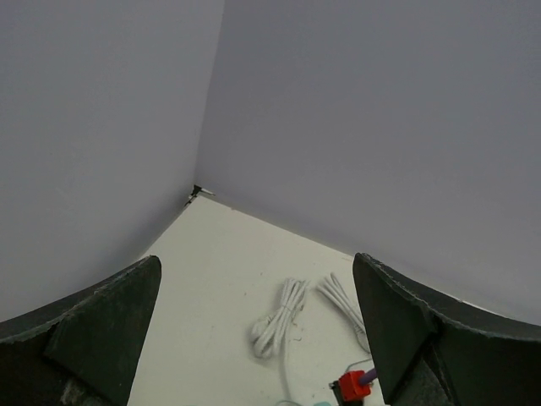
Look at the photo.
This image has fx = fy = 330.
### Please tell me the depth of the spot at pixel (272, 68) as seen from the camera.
About 63.5 cm

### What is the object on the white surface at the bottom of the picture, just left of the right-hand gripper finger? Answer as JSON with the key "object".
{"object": "small red and black block-like object, possibly a connector"}

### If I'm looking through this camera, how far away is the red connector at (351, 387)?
About 26.0 cm

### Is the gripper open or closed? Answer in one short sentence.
The gripper is open.

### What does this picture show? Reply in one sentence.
Between two dark gripper fingers, a white surface bordered by plain grey panels holds two bundles of white cable and a small red and black object with a purple cable or rod attached.

